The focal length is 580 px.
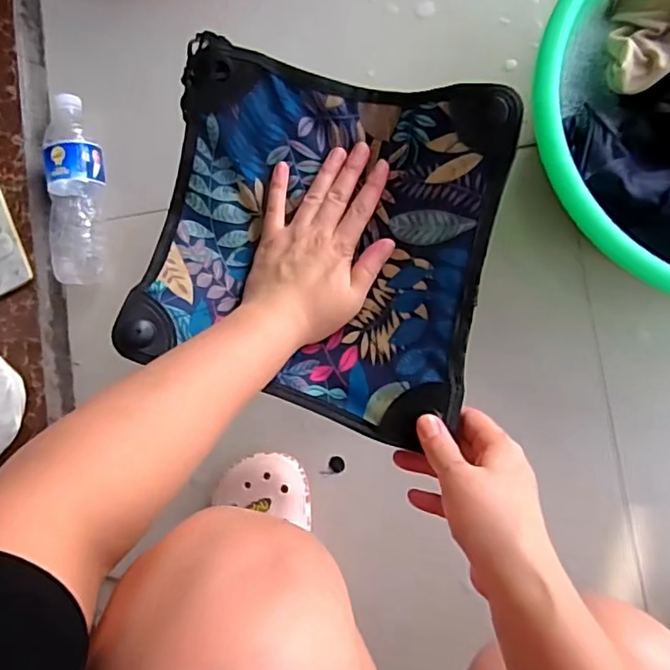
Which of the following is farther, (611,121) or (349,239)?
(611,121)

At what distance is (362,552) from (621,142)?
18.68 inches

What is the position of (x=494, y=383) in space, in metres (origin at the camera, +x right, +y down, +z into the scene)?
(0.184, 0.055, 0.696)

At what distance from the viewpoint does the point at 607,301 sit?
630 millimetres

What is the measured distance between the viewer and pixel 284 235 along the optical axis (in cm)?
48.1

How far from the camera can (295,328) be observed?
0.446 meters

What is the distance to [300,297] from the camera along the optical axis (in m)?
0.458

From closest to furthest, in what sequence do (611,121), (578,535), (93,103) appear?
(611,121) → (578,535) → (93,103)

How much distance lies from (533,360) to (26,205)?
61.8cm

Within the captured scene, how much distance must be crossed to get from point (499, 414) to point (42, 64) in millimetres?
703

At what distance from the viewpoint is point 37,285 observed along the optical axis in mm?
656

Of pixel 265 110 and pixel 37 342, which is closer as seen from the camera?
pixel 265 110

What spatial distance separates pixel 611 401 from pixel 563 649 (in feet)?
1.221

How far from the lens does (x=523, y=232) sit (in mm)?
674

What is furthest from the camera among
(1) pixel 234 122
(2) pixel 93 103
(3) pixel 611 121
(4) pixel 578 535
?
(2) pixel 93 103

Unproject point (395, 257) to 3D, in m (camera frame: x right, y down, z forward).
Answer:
(0.049, -0.063, 0.477)

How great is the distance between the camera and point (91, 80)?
71.2cm

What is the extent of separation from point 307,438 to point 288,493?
6.8 cm

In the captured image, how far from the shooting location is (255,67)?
0.462 m

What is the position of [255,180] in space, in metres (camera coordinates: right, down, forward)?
(-0.069, -0.133, 0.489)

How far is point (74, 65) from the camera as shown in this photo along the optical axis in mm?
702

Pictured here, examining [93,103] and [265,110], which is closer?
[265,110]

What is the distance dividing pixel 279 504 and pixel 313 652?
394mm
